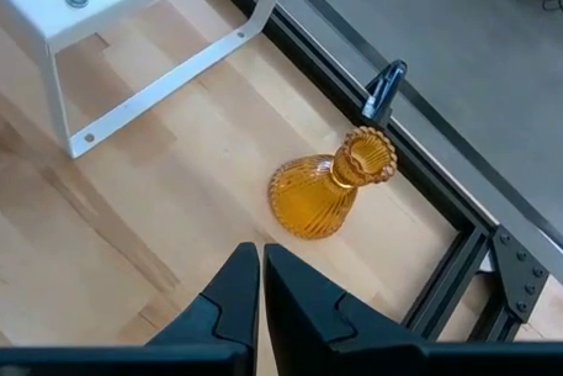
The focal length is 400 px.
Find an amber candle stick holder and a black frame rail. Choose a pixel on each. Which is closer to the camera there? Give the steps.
Amber candle stick holder: at (319, 180), depth ≈ 29.5 cm
Black frame rail: at (519, 274), depth ≈ 33.8 cm
Comparison: 29.5 < 33.8
Closer to the camera: amber candle stick holder
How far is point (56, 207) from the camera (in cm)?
27.8
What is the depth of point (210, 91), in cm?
34.5
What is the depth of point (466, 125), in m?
1.627
